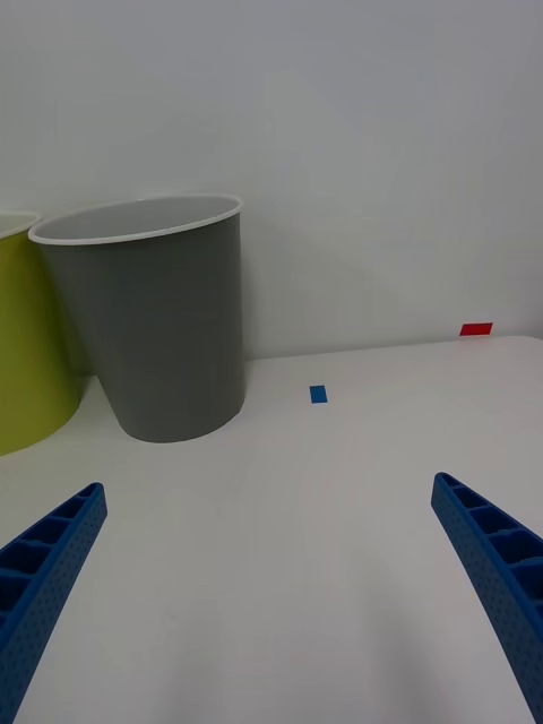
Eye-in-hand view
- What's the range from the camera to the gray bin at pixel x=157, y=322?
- 42.5 centimeters
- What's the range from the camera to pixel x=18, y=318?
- 48.5 centimeters
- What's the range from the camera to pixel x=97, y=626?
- 33.0 centimeters
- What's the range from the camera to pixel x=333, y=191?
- 51.9 centimeters
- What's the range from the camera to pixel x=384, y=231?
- 53.9 centimeters
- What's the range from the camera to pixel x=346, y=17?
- 42.9 centimeters
